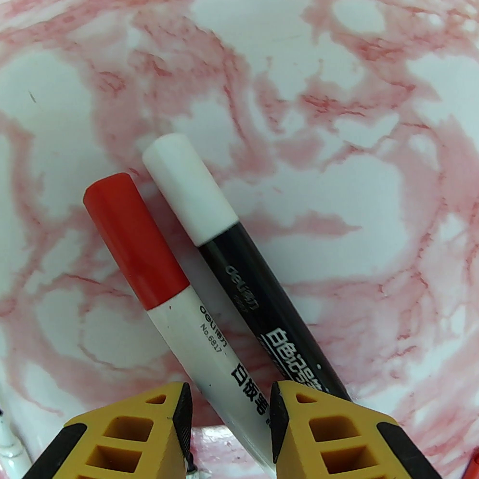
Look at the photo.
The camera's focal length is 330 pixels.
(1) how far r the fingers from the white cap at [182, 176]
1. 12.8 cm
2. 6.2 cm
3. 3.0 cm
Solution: 2.
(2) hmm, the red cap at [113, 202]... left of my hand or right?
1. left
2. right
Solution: 1.
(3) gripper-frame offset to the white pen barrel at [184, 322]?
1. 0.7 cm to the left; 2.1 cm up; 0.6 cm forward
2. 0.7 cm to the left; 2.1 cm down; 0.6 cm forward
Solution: 1.
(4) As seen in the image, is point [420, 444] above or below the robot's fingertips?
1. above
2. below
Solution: 2.
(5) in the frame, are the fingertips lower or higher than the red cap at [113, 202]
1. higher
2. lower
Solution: 2.
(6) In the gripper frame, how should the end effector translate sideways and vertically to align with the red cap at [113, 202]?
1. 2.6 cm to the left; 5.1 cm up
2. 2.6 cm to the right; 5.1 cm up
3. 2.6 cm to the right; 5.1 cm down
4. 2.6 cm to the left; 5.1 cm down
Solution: 1.
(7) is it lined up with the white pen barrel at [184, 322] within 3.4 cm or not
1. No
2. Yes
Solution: 2.
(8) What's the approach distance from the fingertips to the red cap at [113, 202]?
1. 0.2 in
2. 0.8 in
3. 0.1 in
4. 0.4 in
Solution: 2.
